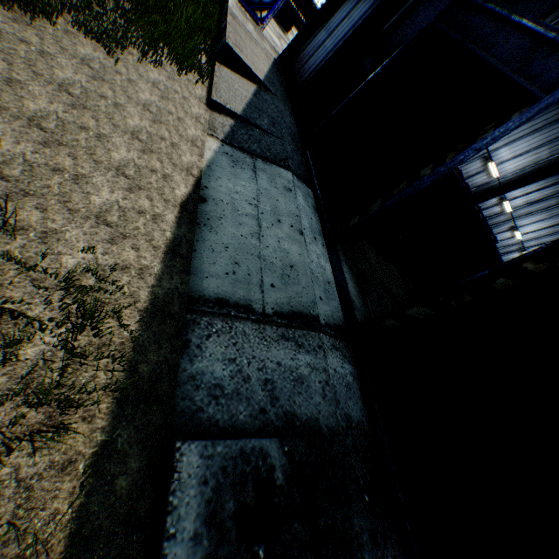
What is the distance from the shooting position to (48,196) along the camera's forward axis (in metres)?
3.13

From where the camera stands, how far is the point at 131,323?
2994 mm

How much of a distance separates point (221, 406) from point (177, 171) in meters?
4.00

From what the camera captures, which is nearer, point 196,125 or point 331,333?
point 331,333

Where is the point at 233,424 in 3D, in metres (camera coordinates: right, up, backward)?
(-0.53, -1.69, -3.24)

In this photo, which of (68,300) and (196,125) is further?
(196,125)

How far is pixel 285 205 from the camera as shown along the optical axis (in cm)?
629

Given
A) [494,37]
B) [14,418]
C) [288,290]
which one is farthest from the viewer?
[494,37]

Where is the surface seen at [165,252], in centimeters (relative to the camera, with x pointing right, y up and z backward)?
(-161, 38, -396)

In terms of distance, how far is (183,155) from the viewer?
212 inches

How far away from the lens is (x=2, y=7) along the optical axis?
12.8ft

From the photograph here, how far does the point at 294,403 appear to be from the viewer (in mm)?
3744

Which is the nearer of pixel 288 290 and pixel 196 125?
pixel 288 290

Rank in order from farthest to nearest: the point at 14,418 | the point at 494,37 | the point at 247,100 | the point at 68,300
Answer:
the point at 247,100
the point at 494,37
the point at 68,300
the point at 14,418

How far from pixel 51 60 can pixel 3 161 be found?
7.47ft

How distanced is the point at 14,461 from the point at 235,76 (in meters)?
10.3

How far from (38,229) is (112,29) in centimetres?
485

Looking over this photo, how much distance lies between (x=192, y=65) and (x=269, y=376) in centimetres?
771

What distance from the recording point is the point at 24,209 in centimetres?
289

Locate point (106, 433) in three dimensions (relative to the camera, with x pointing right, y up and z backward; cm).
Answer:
(-156, -139, -252)

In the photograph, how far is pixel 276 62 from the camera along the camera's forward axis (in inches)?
505

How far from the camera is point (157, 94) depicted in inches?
224

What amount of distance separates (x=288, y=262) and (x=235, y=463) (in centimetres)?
332
